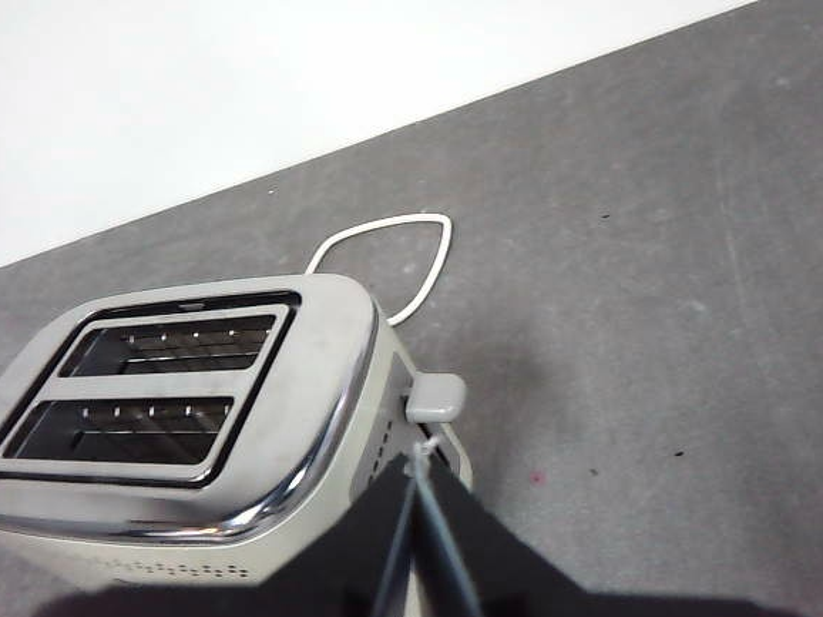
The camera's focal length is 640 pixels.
the button lateral displacement relative to the gripper: 0.4 cm right.
the button approach depth from fingertips: 17.5 cm.
